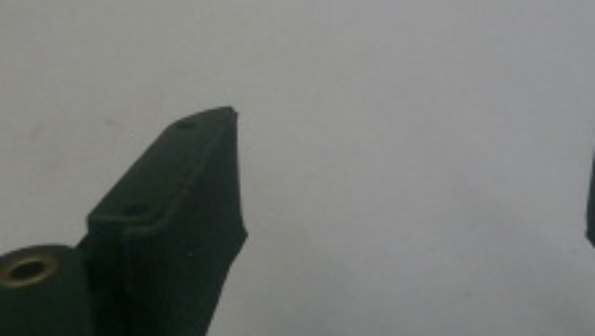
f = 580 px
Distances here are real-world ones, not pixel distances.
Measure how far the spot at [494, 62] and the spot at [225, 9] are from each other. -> 11.0 cm
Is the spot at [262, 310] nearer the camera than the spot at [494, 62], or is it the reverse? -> the spot at [262, 310]
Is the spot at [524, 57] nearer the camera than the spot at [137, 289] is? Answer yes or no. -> no
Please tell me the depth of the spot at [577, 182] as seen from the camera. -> 17.9 cm
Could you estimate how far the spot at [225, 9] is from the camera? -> 23.5 cm
